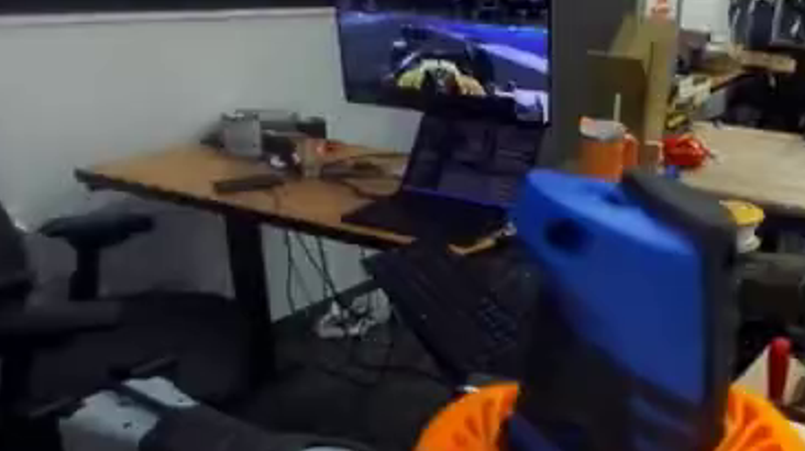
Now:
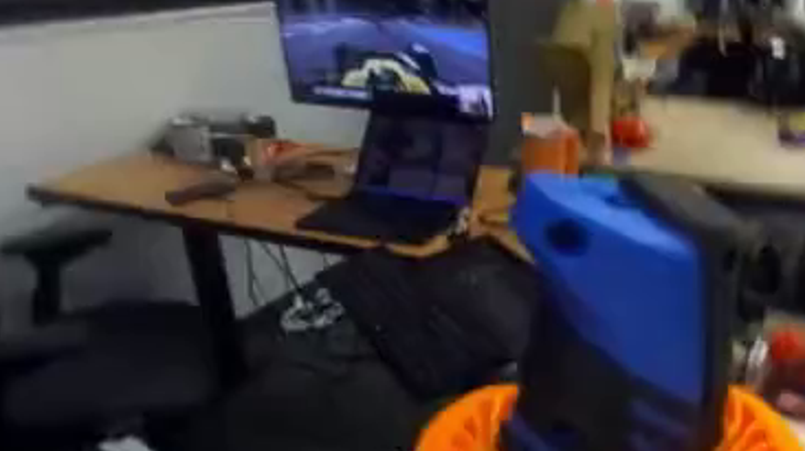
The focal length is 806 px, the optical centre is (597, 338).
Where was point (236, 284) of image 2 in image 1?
[274, 285]
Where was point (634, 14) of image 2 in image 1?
[685, 40]
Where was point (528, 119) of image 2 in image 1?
[587, 123]
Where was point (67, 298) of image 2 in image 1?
[105, 282]
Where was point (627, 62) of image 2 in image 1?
[681, 82]
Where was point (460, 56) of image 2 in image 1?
[519, 59]
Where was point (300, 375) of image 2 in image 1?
[331, 379]
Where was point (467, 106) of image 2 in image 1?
[523, 110]
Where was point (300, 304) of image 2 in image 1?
[336, 311]
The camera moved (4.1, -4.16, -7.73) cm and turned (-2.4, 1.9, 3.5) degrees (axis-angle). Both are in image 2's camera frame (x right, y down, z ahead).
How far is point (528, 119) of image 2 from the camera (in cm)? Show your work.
Same point in image 1: (587, 123)
Lens distortion: small
Corrected for the turn = (587, 123) rotated by (2.4, -1.9, -3.5) degrees = (546, 88)
Parallax in y = 88 - 119 = -31 px
Pixels from centre = 88 - 338 = -250 px
Depth = (focal length * move down - pixels from centre * move ahead) / parallax = (806 * (-4.16) - (-250) * (-7.73)) / (-31) = (-3352.96 - 1932.5) / (-31) = -5285.46 / (-31) = 170.5 cm
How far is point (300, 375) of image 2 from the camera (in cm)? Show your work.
Same point in image 1: (331, 379)
Lens distortion: small
Corrected for the turn = (331, 379) rotated by (2.4, -1.9, -3.5) degrees = (304, 363)
Parallax in y = 363 - 375 = -12 px
Pixels from centre = 363 - 338 = 25 px
Depth = (focal length * move down - pixels from centre * move ahead) / parallax = (806 * (-4.16) - 25 * (-7.73)) / (-12) = (-3352.96 - (-193.25)) / (-12) = -3159.71 / (-12) = 263.3 cm
